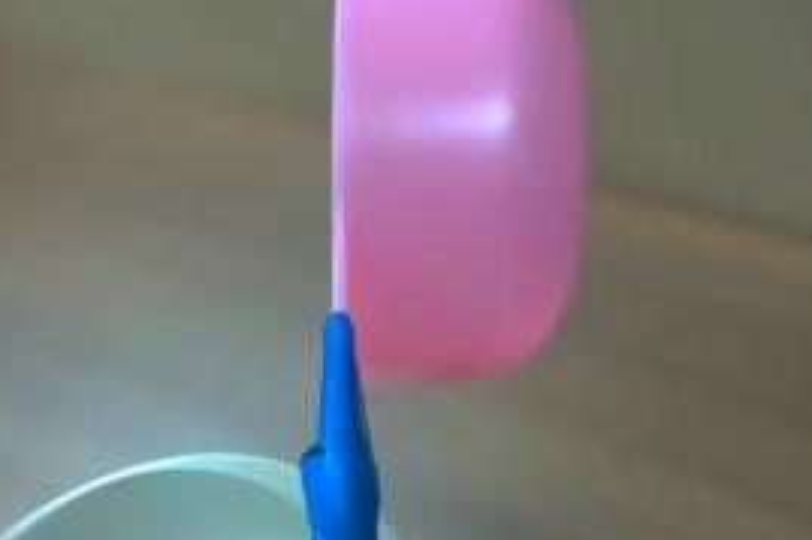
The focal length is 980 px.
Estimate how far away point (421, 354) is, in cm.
14.0
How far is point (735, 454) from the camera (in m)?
0.393
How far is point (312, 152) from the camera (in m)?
0.584
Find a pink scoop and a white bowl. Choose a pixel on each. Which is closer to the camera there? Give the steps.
Pink scoop: pixel (457, 52), depth: about 13.0 cm
White bowl: pixel (176, 535), depth: about 34.7 cm
Comparison: 13.0 < 34.7
Closer to the camera: pink scoop
